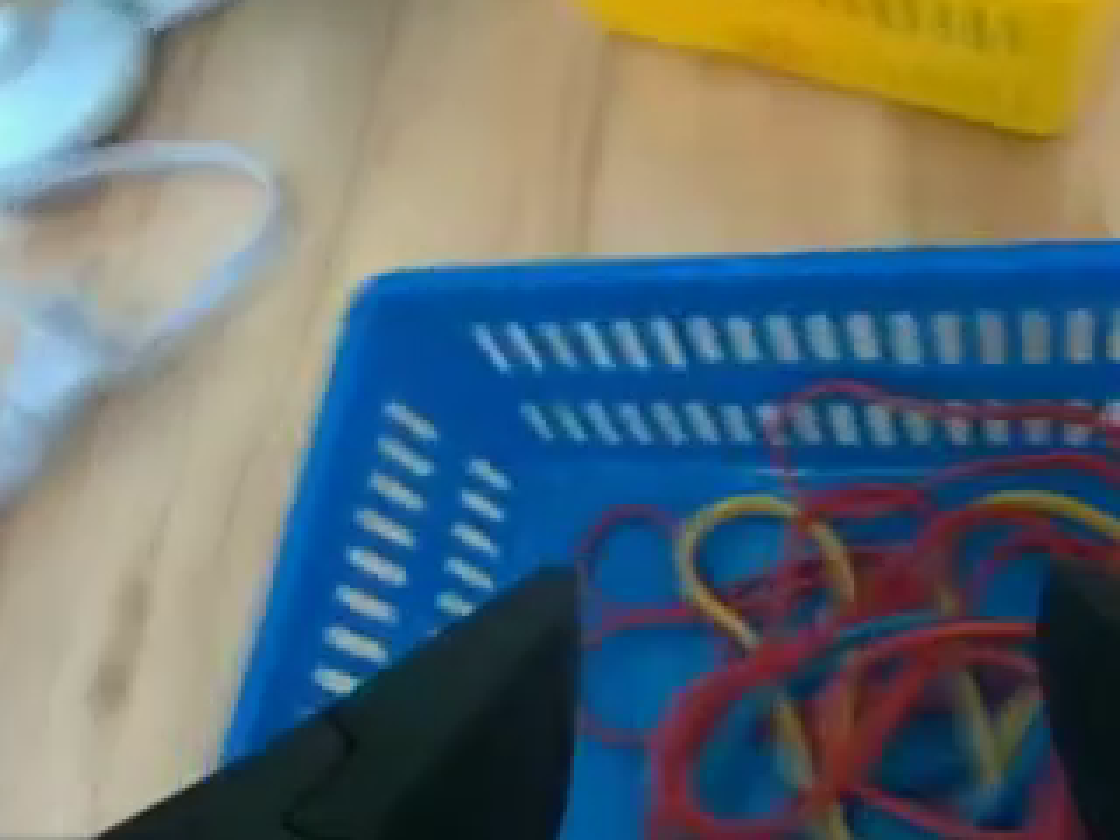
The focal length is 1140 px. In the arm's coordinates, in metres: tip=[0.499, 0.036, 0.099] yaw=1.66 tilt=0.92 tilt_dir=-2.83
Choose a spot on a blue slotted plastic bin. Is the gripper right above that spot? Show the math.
Blue slotted plastic bin: pixel (785, 600)
Spot straight below the gripper: (942, 806)
Error right in the picture ~ -0.025 m
Error up in the picture ~ 0.039 m
Picture right, in the arm's axes = (cos(yaw), sin(yaw)) = (cos(1.66), sin(1.66)) = (-0.089, 0.996)
Picture up, in the arm's axes = (-sin(yaw), cos(yaw)) = (-0.996, -0.089)
Move = error right * picture right + error up * picture up = -0.025 * (-0.089, 0.996) + 0.039 * (-0.996, -0.089) = (-0.037, -0.028) m
Target = tip + move = (0.499, 0.036) + (-0.037, -0.028) = (0.462, 0.008) m
Distance to move = sqrt((-0.037)**2 + (-0.028)**2) = 0.046 m
Lined up (within 0.02 m)? 0.046 >= 0.02, so no
